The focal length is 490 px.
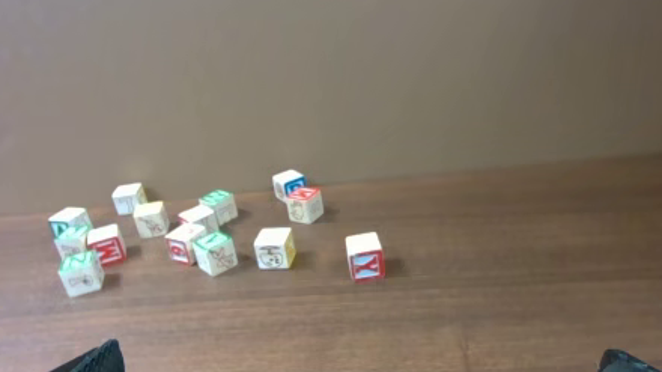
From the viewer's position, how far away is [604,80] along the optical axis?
56.7 centimetres

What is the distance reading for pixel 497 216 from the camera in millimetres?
513

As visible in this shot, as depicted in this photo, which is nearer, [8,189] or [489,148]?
[489,148]

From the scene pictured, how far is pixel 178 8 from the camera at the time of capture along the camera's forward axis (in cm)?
56.3

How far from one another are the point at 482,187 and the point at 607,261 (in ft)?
0.61

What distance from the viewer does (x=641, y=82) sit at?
56.4cm

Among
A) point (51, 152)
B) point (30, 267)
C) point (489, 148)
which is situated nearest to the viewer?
point (30, 267)

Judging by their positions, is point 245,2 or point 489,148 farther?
point 489,148

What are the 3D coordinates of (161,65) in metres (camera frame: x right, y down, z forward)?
(-0.200, -0.143, 0.594)

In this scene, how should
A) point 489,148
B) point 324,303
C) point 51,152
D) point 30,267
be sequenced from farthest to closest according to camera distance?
point 51,152 > point 489,148 > point 30,267 > point 324,303

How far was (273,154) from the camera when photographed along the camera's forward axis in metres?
0.64

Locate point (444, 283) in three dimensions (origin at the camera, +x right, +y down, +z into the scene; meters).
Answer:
(0.100, 0.085, 0.420)

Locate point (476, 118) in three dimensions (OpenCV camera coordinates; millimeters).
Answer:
(181, -84, 598)

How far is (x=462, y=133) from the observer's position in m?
0.61

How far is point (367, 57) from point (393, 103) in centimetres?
6.3

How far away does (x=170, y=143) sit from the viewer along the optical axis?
63.8 cm

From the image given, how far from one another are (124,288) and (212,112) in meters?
0.24

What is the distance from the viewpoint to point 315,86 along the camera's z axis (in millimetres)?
593

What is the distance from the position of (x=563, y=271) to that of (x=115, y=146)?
1.798 feet

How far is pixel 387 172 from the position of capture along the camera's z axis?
25.10 inches

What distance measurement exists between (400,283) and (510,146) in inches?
11.14

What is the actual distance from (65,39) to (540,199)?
1.895ft

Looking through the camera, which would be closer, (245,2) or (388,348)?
(388,348)
